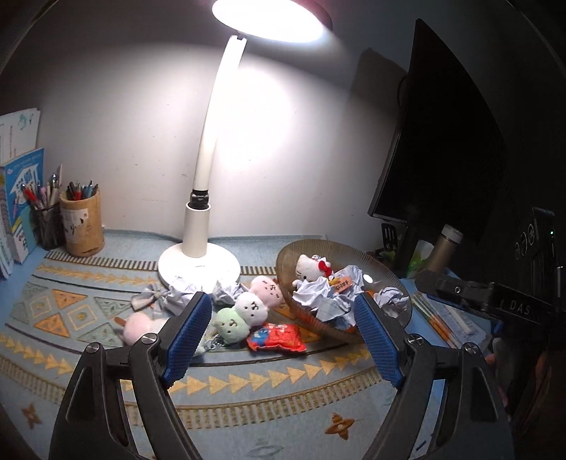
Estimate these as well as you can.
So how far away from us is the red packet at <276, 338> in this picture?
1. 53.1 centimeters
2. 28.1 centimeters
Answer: 2
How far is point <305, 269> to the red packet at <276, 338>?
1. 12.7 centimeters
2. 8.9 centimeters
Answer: 1
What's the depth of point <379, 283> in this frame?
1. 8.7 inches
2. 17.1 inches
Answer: 2
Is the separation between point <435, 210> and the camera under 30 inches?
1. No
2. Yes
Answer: 2
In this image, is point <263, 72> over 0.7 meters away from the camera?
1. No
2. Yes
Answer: 1
